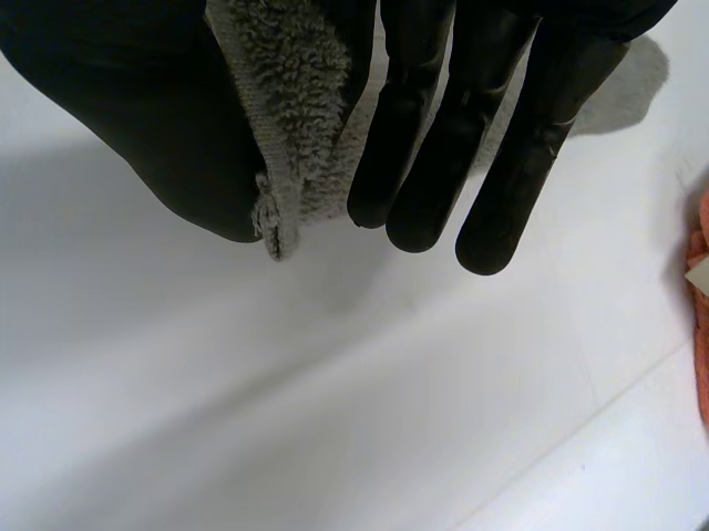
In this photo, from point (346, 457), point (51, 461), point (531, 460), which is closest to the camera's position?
point (51, 461)

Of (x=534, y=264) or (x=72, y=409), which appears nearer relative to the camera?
(x=72, y=409)

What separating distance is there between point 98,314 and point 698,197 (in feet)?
1.360

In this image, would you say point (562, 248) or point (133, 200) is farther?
point (562, 248)

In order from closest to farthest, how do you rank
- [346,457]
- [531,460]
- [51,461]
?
1. [51,461]
2. [346,457]
3. [531,460]

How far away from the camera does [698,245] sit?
0.321 m

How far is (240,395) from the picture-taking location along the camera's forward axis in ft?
0.630

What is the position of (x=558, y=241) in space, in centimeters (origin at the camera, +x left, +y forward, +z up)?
(-13.0, 27.2, 1.3)

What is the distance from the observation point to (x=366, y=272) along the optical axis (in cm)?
21.7

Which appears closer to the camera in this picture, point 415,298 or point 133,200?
point 133,200

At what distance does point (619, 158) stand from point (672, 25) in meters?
0.136

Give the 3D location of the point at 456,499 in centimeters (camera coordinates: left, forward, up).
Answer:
(-5.7, 23.1, -12.7)

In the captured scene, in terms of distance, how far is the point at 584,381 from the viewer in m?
0.275

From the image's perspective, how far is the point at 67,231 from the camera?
0.171 meters

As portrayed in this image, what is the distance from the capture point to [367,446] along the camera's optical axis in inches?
8.38

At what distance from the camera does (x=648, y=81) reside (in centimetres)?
32.2

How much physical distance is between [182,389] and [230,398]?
0.021 metres

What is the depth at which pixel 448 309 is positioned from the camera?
236mm

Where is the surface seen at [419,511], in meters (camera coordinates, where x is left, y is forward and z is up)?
(-0.035, 0.222, -0.128)

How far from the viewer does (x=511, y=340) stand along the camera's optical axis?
9.94 inches

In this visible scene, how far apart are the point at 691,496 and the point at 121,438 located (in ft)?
1.236

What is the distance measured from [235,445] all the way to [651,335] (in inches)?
11.32

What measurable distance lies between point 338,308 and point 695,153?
1.067ft
